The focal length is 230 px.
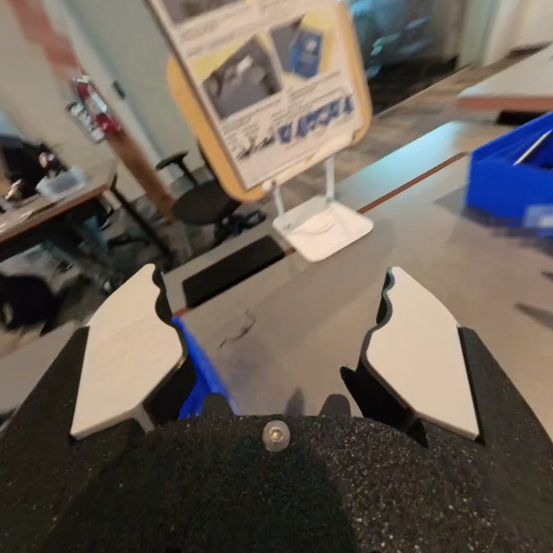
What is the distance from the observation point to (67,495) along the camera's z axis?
4.3 centimetres

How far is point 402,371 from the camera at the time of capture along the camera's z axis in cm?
6.6

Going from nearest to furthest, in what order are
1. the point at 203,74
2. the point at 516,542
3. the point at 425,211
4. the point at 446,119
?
1. the point at 516,542
2. the point at 203,74
3. the point at 425,211
4. the point at 446,119

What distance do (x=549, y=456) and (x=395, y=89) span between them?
13.370 ft

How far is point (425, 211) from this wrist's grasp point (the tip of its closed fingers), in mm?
492

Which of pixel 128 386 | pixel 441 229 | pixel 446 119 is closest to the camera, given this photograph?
pixel 128 386

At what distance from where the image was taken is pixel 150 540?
3.6 cm

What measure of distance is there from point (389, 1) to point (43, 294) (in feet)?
15.231

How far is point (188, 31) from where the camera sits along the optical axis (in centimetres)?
32.3

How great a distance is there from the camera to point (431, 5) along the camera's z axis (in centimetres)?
273.3

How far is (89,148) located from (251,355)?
3770 mm

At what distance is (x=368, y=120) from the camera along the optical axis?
47.7cm

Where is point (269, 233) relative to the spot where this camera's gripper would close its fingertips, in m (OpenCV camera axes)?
(-0.018, -0.103, 0.466)

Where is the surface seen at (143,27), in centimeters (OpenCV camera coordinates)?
(-145.1, -272.0, 253.7)

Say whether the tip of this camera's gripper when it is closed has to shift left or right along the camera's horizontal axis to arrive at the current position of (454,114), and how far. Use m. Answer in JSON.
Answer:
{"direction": "right", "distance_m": 1.757}

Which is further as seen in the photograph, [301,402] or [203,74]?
[203,74]

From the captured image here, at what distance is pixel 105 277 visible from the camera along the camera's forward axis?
6.028 ft

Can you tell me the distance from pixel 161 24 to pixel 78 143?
3569 millimetres

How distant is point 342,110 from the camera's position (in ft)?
1.454

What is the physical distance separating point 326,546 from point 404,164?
0.781 metres

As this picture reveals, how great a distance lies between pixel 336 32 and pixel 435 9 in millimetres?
4014

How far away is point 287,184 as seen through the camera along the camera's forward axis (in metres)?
2.327

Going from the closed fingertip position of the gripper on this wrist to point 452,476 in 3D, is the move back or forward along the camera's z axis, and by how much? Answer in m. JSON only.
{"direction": "back", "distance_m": 0.098}

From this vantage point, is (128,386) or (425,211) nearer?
(128,386)

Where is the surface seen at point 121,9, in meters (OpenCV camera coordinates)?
(-1.606, -2.758, 2.398)

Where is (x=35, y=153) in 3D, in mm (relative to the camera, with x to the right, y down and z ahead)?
(-1834, -938, 1768)

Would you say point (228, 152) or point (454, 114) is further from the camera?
point (454, 114)
